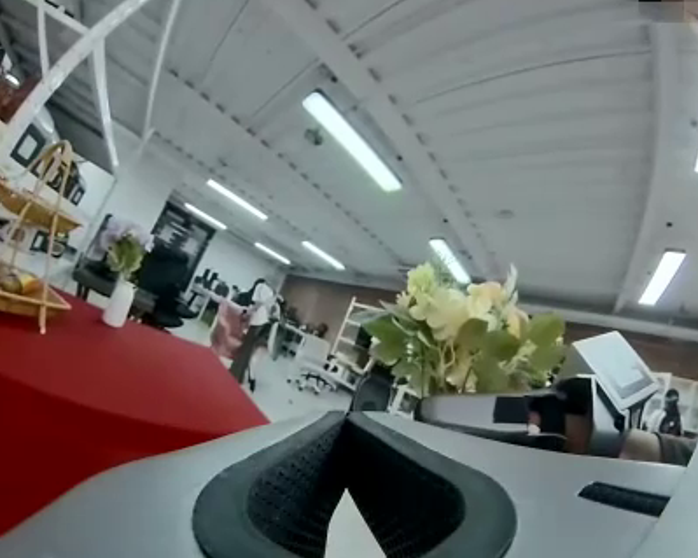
Query: The point at 266,272 — depth? [cm]
Result: 547 centimeters
Query: The point at 235,146 — depth? [cm]
Result: 343 centimeters
Query: The point at 266,95 — depth? [cm]
Result: 236 centimeters
